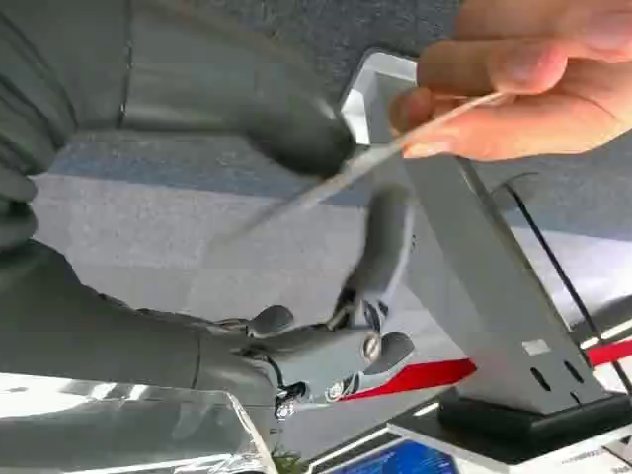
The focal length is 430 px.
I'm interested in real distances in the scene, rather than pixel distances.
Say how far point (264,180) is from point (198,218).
~0.30 metres
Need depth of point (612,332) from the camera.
~4.18 metres
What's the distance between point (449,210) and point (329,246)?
~1.03 metres
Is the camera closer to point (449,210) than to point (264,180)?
yep
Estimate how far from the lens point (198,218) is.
~1.61 metres
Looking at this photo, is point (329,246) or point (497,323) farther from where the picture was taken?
point (329,246)
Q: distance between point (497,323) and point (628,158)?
~1.74 metres
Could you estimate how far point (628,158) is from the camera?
~2.02 metres
